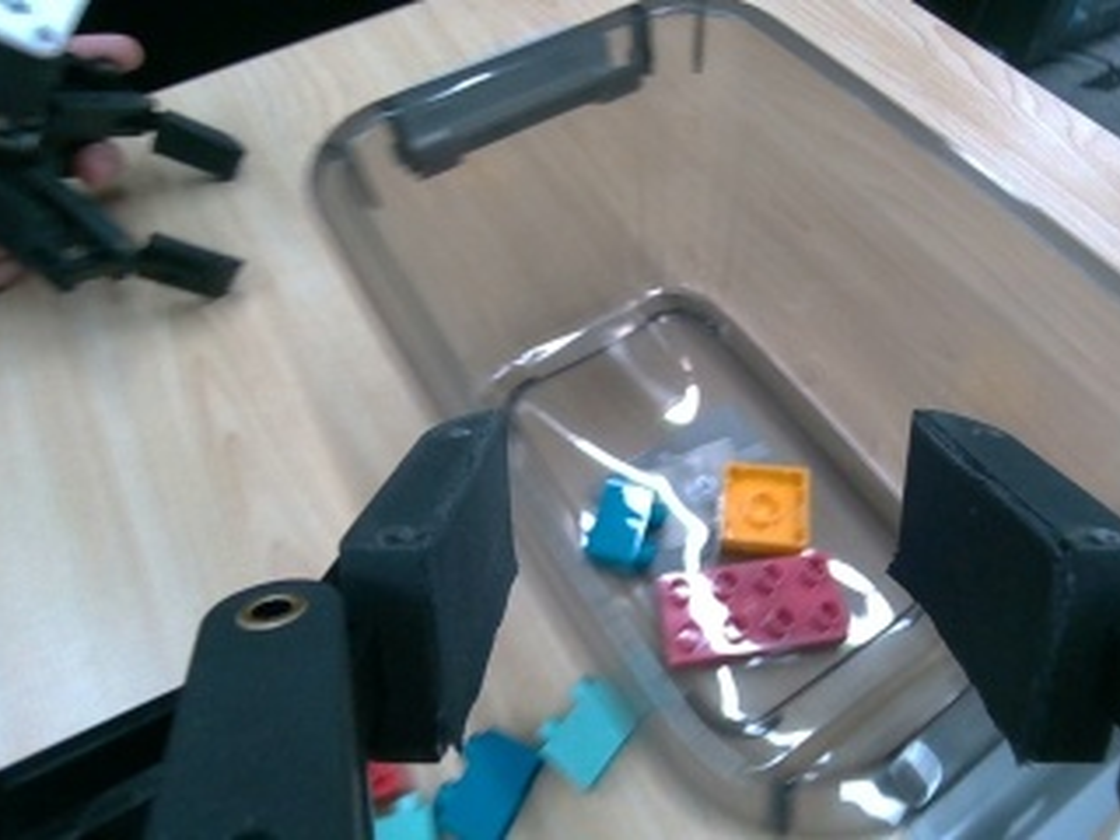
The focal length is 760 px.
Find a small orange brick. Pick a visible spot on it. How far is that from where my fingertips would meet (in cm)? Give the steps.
Where the fingertips would meet: pixel (705, 464), depth ≈ 11.2 cm
Small orange brick: pixel (768, 491), depth ≈ 28.6 cm
Ahead = object depth - fingertip depth = 28.6 - 11.2 = 17.4 cm
Right of the fingertips ≈ 3.7 cm
Down from the fingertips ≈ 2.1 cm
Total distance = √(ahead² + right² + down²) = √(17.4² + 3.7² + 2.1²) = 17.9 cm
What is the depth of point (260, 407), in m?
0.330
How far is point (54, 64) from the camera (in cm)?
29.2
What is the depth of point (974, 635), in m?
0.084
